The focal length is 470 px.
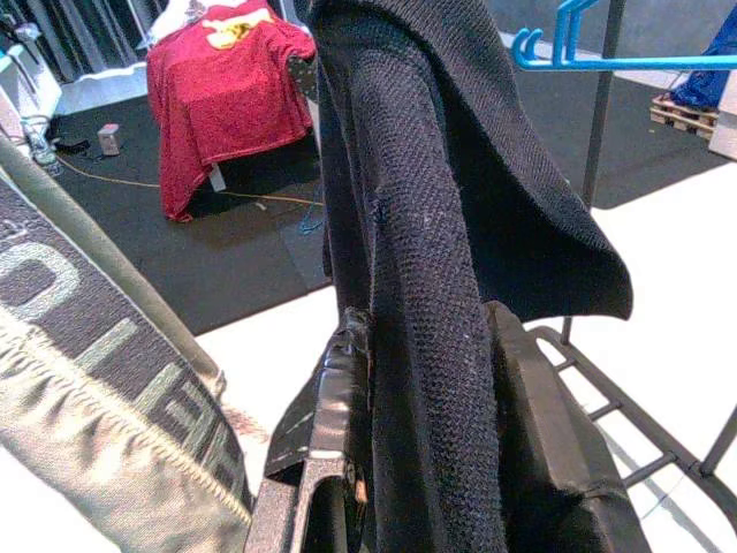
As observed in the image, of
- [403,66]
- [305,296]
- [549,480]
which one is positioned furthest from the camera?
[305,296]

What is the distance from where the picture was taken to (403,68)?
88mm

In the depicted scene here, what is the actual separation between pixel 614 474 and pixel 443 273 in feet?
0.114

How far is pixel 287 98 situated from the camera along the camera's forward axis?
4.467 ft

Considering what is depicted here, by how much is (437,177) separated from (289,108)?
4.605 ft

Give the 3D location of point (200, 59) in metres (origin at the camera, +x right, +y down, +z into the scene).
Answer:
(-0.487, -0.616, 1.327)

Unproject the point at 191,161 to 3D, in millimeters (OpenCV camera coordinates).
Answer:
(-528, -334, 1367)

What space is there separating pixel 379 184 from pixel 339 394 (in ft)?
0.121

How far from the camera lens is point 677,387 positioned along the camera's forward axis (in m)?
0.871

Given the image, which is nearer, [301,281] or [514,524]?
[514,524]

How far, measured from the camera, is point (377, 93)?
88mm

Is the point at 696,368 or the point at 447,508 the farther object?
the point at 696,368

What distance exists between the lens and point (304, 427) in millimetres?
67

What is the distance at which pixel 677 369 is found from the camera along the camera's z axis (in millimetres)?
899

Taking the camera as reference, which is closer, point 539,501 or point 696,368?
point 539,501

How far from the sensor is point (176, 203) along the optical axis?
4.668ft

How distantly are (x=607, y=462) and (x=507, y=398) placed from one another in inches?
0.58

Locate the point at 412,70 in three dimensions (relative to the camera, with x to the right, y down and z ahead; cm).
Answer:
(0.7, -3.8, 8.8)

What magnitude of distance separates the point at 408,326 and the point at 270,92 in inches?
55.67

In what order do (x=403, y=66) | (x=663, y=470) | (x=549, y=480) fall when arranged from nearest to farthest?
(x=549, y=480)
(x=403, y=66)
(x=663, y=470)

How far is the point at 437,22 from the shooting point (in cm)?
9.4

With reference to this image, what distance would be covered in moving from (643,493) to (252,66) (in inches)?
53.68

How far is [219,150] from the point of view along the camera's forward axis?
53.40 inches
